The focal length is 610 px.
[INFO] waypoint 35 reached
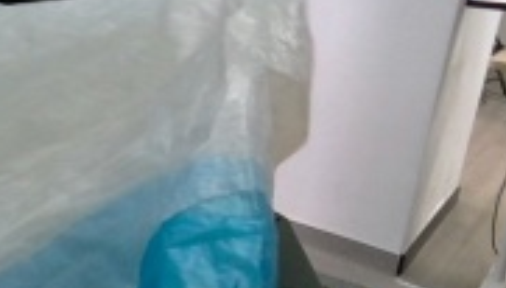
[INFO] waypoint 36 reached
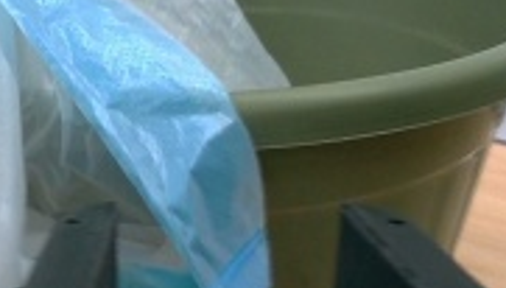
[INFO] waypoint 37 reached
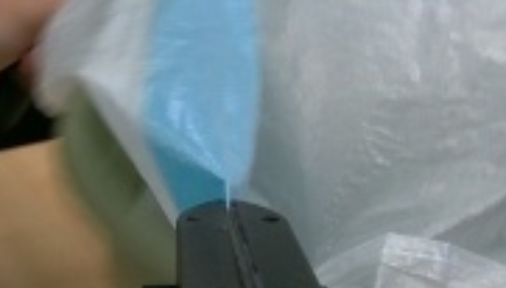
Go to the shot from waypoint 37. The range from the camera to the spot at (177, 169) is 0.13 meters.
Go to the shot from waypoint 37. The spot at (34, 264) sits 0.42 meters from the camera.
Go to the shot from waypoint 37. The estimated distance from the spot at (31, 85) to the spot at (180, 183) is 0.23 meters.
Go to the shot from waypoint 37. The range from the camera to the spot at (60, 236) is 0.45 meters.
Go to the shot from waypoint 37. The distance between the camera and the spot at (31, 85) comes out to 0.33 meters.
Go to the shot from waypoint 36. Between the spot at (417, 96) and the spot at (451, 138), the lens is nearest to the spot at (417, 96).
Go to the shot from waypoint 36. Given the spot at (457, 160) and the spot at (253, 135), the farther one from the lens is the spot at (457, 160).
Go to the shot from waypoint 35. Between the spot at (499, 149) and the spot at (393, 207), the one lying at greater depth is the spot at (499, 149).
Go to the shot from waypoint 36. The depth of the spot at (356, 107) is 0.13 meters.
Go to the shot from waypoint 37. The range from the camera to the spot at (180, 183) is 0.13 meters.
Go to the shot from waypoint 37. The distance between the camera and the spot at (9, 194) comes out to 0.49 meters.
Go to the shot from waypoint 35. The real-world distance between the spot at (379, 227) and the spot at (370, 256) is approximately 0.09 meters.
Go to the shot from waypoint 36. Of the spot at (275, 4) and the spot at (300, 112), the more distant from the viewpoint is the spot at (275, 4).
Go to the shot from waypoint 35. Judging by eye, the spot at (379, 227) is 1.97 meters from the camera.
